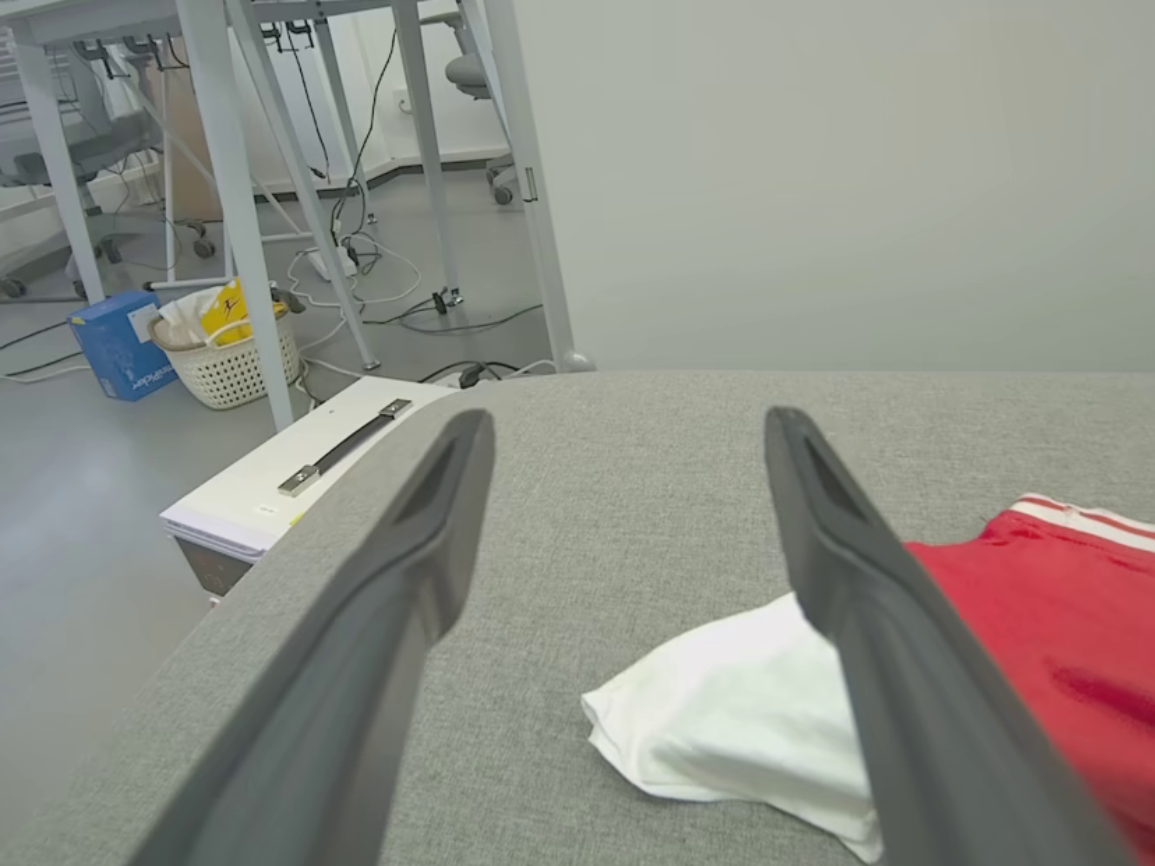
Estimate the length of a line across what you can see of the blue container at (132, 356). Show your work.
Real span ≈ 21.8 cm
Endpoints: (108, 299), (148, 394)
Span in pixels = √((148 - 108)² + (394 - 299)²) = 103 px
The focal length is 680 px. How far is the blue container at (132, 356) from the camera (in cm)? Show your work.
Depth = focal length × real span / span in pixels = 680 × 21.8 / 103 = 143.9 cm
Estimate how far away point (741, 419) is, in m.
0.404
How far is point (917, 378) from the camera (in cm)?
42.8
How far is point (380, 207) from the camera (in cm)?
280.1
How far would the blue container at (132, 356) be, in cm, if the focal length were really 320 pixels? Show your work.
Depth = focal length × real span / span in pixels = 320 × 21.8 / 103 = 67.7 cm
